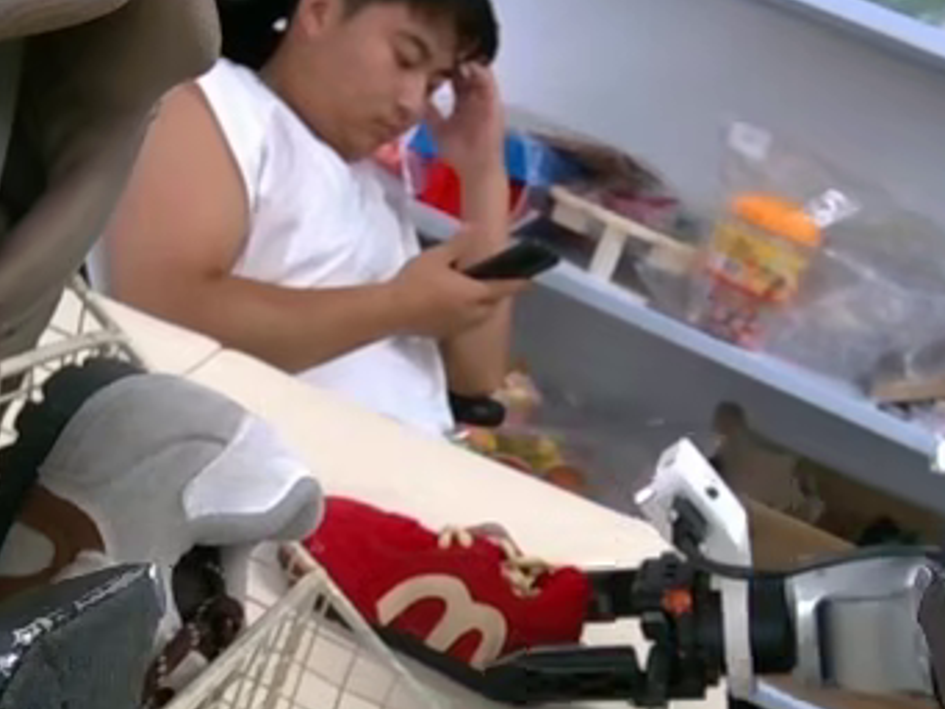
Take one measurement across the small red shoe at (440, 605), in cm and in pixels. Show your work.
Real size: about 6.4 cm
Opposite edges: (429, 658), (456, 531)
Apparent size = sqrt((456 - 429)^2 + (658 - 531)^2) = 130 px
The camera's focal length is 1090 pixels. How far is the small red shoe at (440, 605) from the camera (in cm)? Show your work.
Distance from the camera = focal length * real size / apparent size = 1090 * 6.4 / 130 = 53.7 cm
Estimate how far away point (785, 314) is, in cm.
154.8
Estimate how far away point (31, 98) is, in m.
0.230
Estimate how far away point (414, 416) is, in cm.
109.7
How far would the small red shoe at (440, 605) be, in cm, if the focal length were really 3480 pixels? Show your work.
Distance from the camera = focal length * real size / apparent size = 3480 * 6.4 / 130 = 171.3 cm
